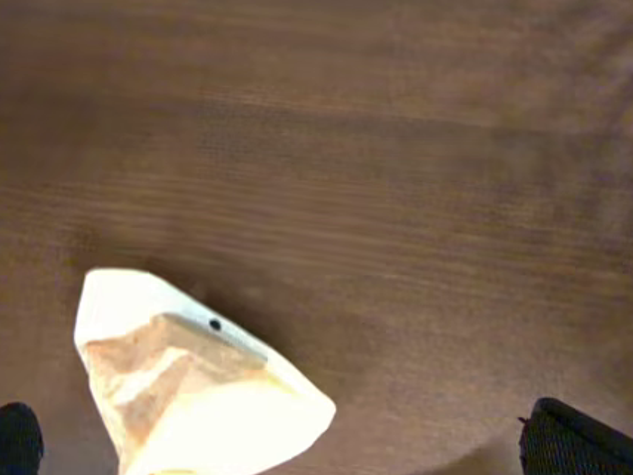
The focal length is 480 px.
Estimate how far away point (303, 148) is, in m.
0.304
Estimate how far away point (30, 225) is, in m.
0.316
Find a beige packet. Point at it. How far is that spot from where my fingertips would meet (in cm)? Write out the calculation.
Where the fingertips would meet: at (288, 428), depth ≈ 9.5 cm
Beige packet: at (213, 412), depth ≈ 23.5 cm
Ahead = object depth - fingertip depth = 23.5 - 9.5 = 14.0 cm
Right of the fingertips ≈ -3.8 cm
Down from the fingertips ≈ 4.1 cm
Total distance = sqrt(ahead^2 + right^2 + down^2) = sqrt(14.0^2 + (-3.8)^2 + 4.1^2) = 15.1 cm
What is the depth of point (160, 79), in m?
0.325
